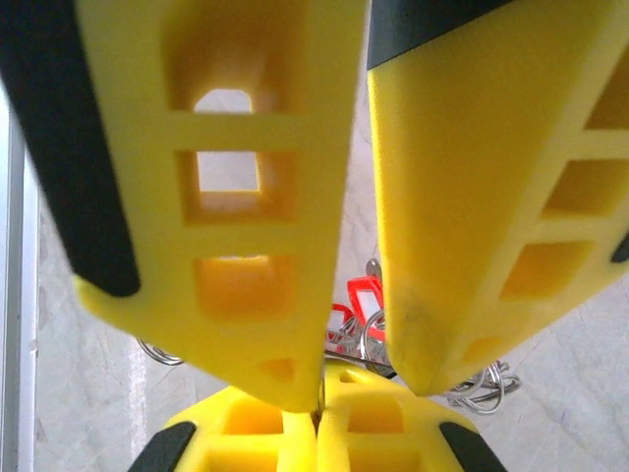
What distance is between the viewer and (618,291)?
26.1 cm

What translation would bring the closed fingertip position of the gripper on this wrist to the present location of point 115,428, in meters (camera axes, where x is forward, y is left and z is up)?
(0.136, 0.118, -0.079)

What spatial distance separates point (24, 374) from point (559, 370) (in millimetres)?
336

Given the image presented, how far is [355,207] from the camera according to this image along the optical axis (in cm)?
25.8

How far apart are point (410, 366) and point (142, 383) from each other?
0.214m

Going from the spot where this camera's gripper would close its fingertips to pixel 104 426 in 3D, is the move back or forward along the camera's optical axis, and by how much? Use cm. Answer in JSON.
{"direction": "forward", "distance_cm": 13.6}

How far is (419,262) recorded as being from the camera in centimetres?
6.4

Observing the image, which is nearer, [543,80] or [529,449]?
[543,80]

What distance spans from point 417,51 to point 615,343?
28.8 cm

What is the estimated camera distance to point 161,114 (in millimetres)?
30

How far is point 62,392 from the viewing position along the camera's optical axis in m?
0.230

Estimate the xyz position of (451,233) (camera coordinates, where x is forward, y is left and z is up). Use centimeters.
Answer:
(5.5, -2.0, 0.1)

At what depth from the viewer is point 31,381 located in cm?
23.0

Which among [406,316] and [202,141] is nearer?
[202,141]

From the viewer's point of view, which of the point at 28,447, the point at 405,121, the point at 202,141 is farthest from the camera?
the point at 28,447

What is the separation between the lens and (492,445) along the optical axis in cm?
24.1

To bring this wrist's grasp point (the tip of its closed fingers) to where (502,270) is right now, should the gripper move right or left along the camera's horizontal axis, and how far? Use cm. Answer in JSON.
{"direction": "right", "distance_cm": 2.3}

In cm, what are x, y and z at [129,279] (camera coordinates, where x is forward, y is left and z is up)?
(3.8, 1.8, -0.4)

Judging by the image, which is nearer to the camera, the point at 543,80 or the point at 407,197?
the point at 543,80

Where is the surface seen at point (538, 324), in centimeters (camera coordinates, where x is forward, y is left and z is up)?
(5.6, -3.3, -1.3)

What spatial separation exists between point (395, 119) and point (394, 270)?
0.090 ft

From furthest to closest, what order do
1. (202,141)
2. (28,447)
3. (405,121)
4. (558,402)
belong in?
(558,402), (28,447), (405,121), (202,141)

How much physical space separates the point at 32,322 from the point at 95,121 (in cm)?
26.4

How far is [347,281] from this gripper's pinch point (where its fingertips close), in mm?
157

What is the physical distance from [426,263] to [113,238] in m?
0.045

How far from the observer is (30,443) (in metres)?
0.225

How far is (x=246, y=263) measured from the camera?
0.049 m
